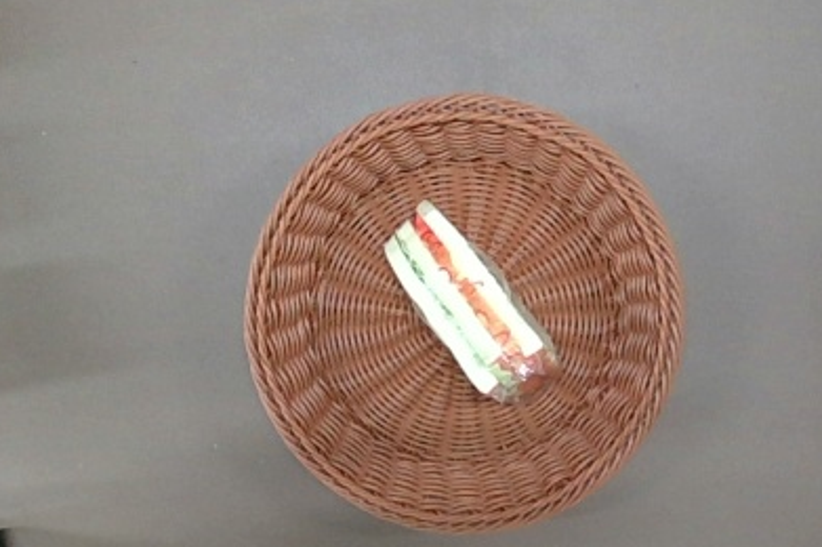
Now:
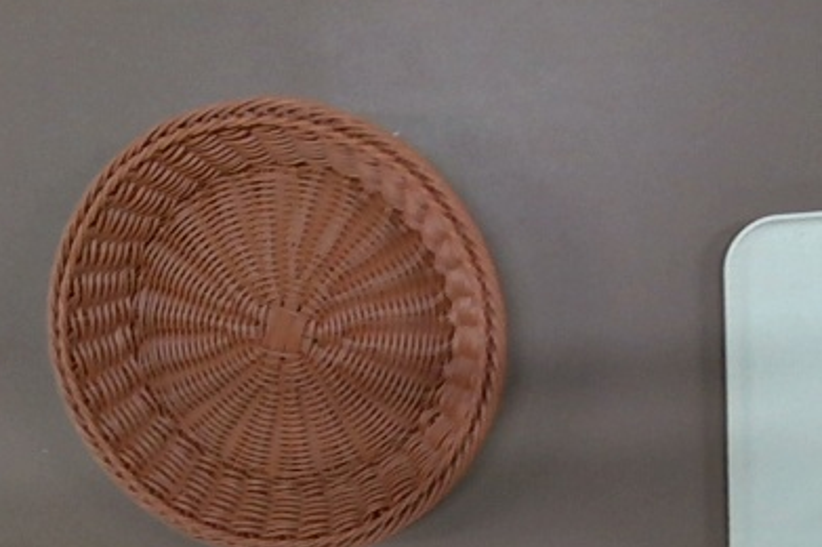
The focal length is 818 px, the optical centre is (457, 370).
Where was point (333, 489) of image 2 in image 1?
[506, 466]
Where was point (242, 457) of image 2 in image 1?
[415, 440]
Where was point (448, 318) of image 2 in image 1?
[614, 298]
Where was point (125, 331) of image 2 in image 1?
[304, 323]
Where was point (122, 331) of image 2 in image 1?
[303, 323]
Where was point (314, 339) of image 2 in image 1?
hidden
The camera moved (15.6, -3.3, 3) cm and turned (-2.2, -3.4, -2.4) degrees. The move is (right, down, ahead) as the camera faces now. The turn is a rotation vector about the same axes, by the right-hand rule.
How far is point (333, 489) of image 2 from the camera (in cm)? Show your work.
In image 1: (506, 466)
Lens distortion: small
Without the rotation = (506, 466) rotated by (2.2, 3.4, 2.4) degrees = (551, 438)
Parallax in x = 551 − 333 = 218 px
Pixels from centre = 551 − 457 = 94 px
Depth = (focal length × move right − pixels from centre × move ahead) ÷ parallax = (818 × 15.6 − 94 × 3) ÷ 218 = (12760.8 − 282) ÷ 218 = 12478.8 ÷ 218 = 57.2 cm
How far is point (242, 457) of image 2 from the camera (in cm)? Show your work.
In image 1: (415, 440)
Lens distortion: small
Without the rotation = (415, 440) rotated by (2.2, 3.4, 2.4) degrees = (461, 408)
Parallax in x = 461 − 242 = 219 px
Pixels from centre = 461 − 457 = 4 px
Depth = (focal length × move right − pixels from centre × move ahead) ÷ parallax = (818 × 15.6 − 4 × 3) ÷ 219 = (12760.8 − 12) ÷ 219 = 12748.8 ÷ 219 = 58.2 cm
